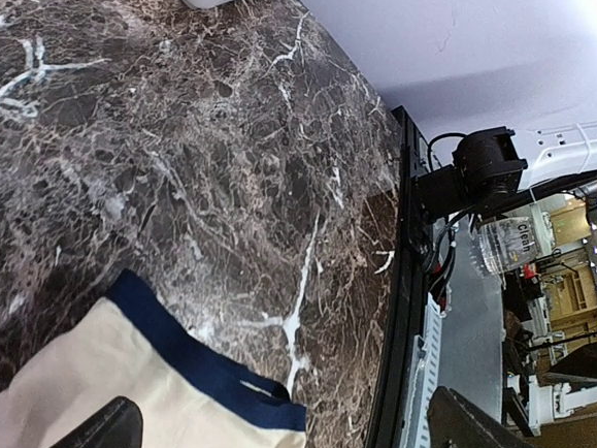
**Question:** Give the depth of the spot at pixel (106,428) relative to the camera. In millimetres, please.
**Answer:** 69 mm

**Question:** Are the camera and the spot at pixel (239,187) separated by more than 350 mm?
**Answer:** no

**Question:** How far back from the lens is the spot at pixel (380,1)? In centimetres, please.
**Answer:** 45.8 cm

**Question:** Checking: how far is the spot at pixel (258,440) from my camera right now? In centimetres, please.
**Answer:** 16.4 cm

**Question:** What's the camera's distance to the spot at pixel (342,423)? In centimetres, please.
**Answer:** 23.1 cm

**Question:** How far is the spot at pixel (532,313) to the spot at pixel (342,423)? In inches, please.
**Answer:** 158.6 in

